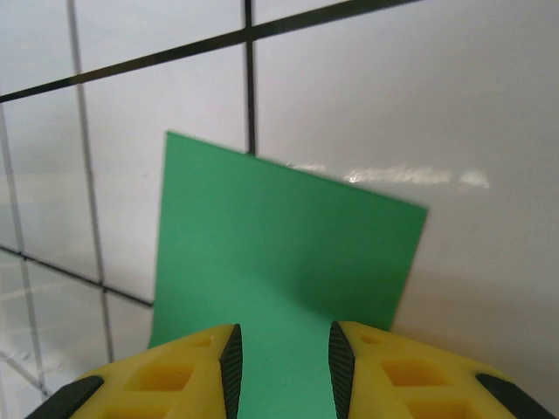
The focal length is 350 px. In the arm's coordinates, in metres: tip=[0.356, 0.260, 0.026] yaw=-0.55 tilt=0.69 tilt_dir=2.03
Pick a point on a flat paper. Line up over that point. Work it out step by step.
Flat paper: at (288, 236)
Going straight down, the gripper lands at: (311, 322)
Offset right in the picture ≈ -0.008 m
Offset up in the picture ≈ 0.026 m
Picture right, in the arm's axes = (cos(yaw), sin(yaw)) = (cos(-0.55), sin(-0.55)) = (0.853, -0.523)
Picture up, in the arm's axes = (-sin(yaw), cos(yaw)) = (0.523, 0.853)
Move = offset right × picture right + offset up × picture up = -0.008 × (0.853, -0.523) + 0.026 × (0.523, 0.853) = (0.007, 0.026) m
Target = tip + move = (0.356, 0.260) + (0.007, 0.026) = (0.363, 0.286) m
Distance to move = √(0.007² + 0.026²) = 0.027 m
Lined up before the move (within 0.02 m)? 0.027 ≥ 0.02, so no
